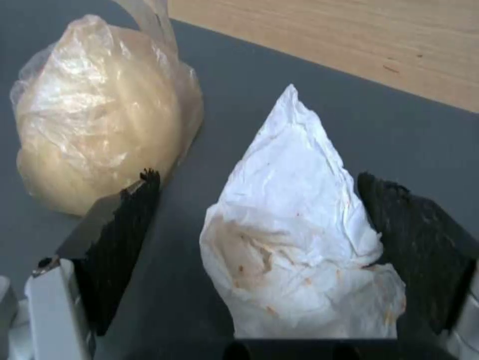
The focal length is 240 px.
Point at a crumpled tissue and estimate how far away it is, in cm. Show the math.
Location: (300, 240)
Edge pixels: (209, 276), (362, 202)
Span in pixels = √((362 − 209)² + (276 − 202)²) = 170 px
Real span ≈ 6.8 cm
Distance from the camera = focal length × real span / span in pixels = 240 × 6.8 / 170 = 9.6 cm
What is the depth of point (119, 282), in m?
0.09
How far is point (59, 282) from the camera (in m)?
0.06
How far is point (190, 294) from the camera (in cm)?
10.4
